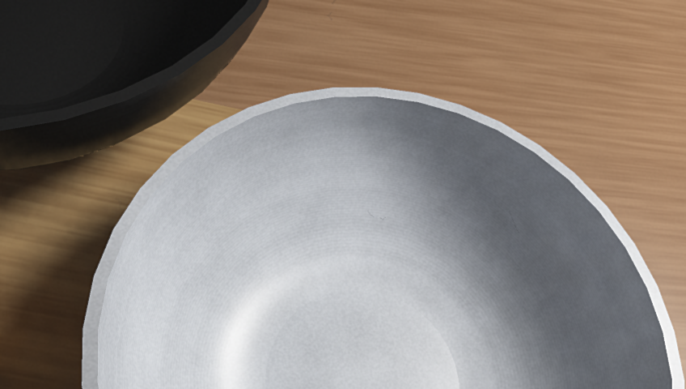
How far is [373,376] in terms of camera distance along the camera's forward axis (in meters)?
0.204

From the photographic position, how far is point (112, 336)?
16.6 centimetres

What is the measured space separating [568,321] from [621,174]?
0.076m

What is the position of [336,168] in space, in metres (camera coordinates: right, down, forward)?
(-0.002, -0.007, 0.214)

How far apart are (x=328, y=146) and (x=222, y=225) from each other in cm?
3.6

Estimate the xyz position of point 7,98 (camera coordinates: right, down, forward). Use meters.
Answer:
(-0.100, -0.028, 0.226)

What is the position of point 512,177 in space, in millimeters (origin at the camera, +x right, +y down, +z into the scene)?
(47, -5, 209)

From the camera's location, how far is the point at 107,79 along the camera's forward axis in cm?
23.5

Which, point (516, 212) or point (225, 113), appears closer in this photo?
point (516, 212)

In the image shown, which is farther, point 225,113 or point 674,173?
point 674,173

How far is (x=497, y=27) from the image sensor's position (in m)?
0.283

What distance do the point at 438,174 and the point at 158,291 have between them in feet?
0.274

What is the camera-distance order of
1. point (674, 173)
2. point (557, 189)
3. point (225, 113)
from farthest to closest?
point (674, 173) → point (225, 113) → point (557, 189)

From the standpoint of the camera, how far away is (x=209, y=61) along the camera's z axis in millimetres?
181

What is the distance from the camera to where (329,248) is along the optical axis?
21.8cm

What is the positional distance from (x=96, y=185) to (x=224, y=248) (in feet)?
0.156

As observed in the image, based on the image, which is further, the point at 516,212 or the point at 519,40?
the point at 519,40

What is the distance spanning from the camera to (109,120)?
0.171 metres

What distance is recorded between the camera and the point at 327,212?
217 millimetres

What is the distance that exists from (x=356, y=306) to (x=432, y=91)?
0.087 meters

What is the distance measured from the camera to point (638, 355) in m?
0.187

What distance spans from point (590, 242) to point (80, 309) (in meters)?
0.136

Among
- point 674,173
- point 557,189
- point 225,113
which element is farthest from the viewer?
point 674,173
